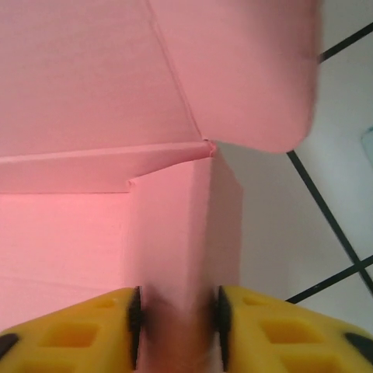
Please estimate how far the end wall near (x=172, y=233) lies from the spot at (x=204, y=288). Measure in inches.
~0.7 inches

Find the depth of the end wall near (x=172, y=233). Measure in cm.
Looks like 9.1 centimetres.

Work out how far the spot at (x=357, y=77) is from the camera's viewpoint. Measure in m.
It's about 0.155 metres away.

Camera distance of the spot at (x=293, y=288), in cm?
Around 16.0 centimetres.

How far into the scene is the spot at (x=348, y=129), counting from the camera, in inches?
I'd estimate 6.1 inches.

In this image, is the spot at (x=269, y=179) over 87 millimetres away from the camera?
Yep.

